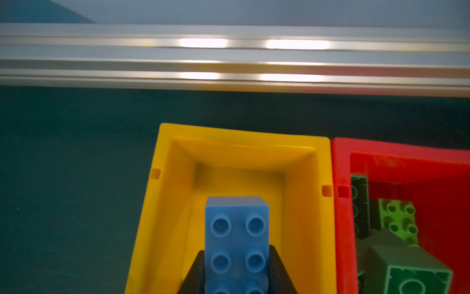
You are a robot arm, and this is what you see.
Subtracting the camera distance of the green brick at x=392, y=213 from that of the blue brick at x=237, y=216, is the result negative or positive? negative
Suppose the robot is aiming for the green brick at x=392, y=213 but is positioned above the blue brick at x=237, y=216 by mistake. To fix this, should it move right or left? right
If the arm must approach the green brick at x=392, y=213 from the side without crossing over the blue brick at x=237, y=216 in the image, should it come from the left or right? right
